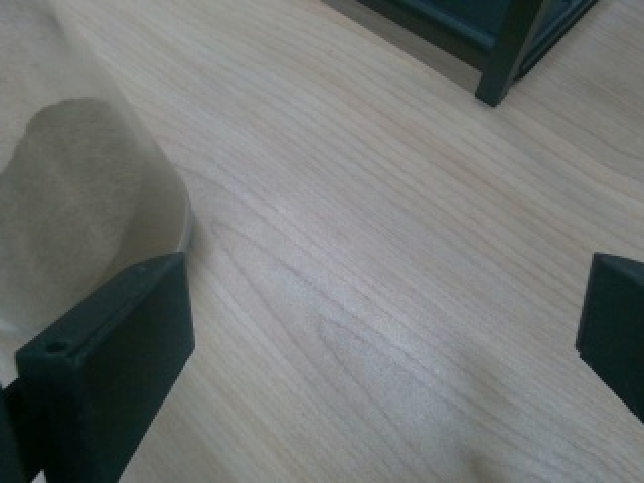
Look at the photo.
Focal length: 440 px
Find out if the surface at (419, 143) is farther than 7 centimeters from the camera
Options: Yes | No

Yes

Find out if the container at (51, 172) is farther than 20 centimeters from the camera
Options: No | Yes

No

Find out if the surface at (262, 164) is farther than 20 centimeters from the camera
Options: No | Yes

No

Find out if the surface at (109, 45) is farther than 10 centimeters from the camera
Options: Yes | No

Yes

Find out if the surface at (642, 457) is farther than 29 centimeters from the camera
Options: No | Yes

No

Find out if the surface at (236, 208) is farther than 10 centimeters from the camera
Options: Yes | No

Yes

